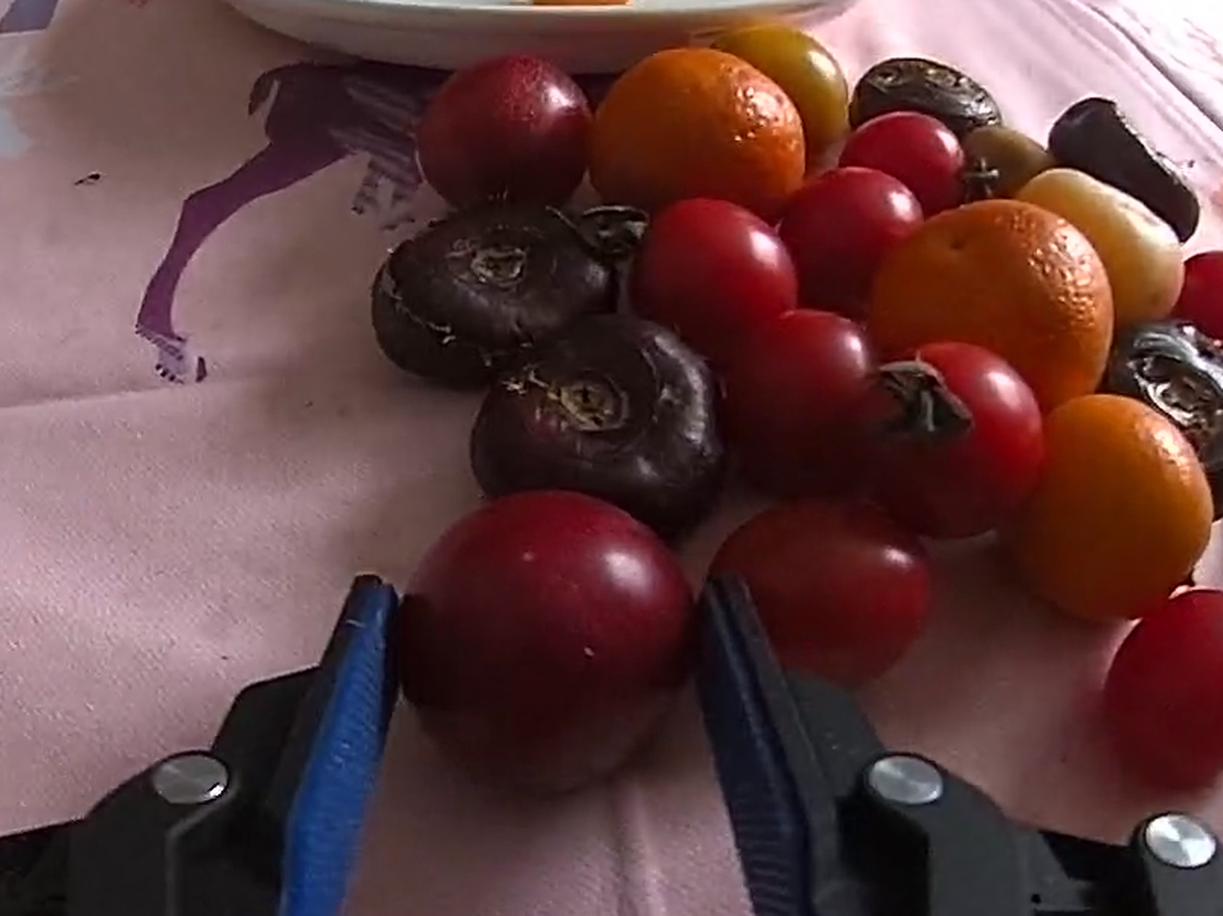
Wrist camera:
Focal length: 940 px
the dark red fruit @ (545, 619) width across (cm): 4
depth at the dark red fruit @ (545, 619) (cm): 11
